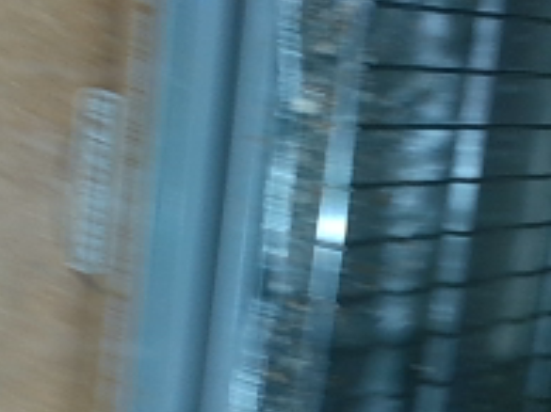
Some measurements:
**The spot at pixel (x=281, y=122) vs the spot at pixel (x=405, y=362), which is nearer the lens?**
the spot at pixel (x=281, y=122)

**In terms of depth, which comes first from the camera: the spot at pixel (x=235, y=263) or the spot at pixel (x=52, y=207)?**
the spot at pixel (x=235, y=263)

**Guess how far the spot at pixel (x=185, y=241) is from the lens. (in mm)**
301 millimetres

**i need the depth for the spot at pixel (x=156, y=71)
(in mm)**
285 millimetres

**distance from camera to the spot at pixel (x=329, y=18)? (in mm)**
314 millimetres

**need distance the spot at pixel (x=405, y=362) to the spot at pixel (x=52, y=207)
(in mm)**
164 millimetres

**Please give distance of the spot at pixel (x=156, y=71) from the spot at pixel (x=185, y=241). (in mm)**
59 millimetres

